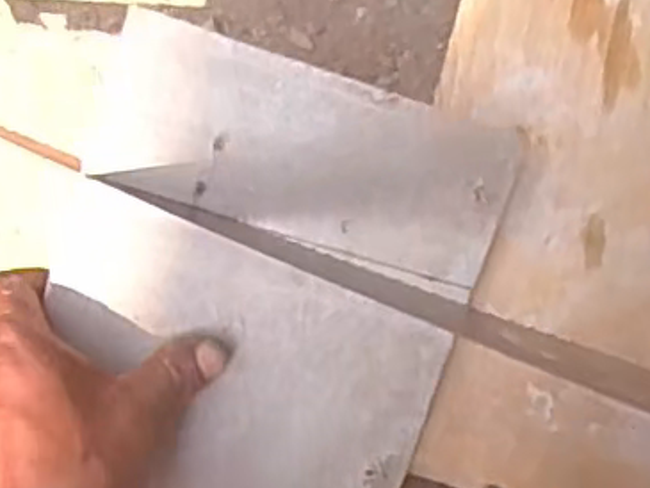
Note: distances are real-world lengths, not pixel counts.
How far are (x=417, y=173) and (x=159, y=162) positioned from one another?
10.8 cm

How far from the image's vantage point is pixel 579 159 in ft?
1.57

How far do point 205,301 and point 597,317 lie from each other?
6.93 inches

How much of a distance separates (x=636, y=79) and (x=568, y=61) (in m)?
0.03

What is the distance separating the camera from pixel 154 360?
1.363ft

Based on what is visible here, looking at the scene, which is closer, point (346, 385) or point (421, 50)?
point (346, 385)

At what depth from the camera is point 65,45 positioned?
58.4 centimetres

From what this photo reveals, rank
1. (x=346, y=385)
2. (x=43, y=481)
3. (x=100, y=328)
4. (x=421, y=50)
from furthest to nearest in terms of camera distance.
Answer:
(x=421, y=50) > (x=346, y=385) > (x=100, y=328) > (x=43, y=481)

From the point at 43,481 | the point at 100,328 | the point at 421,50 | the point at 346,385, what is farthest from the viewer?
the point at 421,50

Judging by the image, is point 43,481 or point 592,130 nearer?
point 43,481

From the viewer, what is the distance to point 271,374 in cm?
44.8

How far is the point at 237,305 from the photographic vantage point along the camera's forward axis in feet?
1.44

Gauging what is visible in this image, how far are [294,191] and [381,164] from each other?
0.125ft

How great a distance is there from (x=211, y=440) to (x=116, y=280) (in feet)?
0.27

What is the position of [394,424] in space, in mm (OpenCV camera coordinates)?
(30, 80, 470)

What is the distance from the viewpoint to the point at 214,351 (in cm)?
43.1

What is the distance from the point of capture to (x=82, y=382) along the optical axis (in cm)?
38.6

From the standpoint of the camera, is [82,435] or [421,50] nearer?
[82,435]

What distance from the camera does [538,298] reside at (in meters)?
0.48

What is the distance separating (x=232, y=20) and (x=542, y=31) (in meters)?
0.18

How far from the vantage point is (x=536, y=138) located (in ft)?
1.57

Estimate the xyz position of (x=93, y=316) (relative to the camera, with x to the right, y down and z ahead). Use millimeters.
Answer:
(-94, 29, 416)

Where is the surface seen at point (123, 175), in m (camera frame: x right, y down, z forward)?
(-0.080, -0.027, 0.409)
